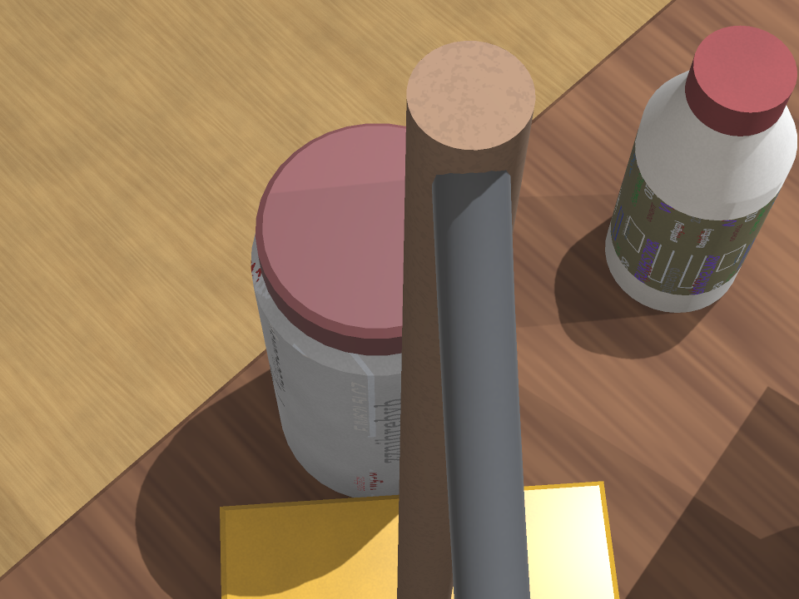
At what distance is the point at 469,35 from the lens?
1.436 m

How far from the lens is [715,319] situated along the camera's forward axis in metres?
0.509

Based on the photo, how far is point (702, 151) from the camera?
0.427 meters

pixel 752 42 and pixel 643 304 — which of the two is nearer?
pixel 752 42

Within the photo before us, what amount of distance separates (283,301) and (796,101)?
0.271 meters

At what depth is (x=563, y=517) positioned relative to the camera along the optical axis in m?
0.463

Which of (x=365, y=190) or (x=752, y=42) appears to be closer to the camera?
(x=365, y=190)

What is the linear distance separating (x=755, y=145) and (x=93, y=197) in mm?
1013

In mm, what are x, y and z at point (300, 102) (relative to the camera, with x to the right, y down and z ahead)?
(-98, -193, 1401)

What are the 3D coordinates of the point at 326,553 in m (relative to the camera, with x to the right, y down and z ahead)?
(-0.023, 0.082, 0.458)

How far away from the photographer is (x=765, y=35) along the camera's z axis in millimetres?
418

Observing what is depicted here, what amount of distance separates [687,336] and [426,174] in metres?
0.338

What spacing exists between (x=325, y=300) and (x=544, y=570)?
14.5 centimetres

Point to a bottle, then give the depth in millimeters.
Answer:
[704, 171], 431 millimeters

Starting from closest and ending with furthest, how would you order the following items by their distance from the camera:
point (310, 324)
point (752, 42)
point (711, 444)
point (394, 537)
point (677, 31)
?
point (310, 324) < point (752, 42) < point (394, 537) < point (711, 444) < point (677, 31)

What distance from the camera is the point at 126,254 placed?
133.1cm

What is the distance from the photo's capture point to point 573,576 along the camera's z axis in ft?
1.493

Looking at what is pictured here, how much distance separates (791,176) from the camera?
534 millimetres
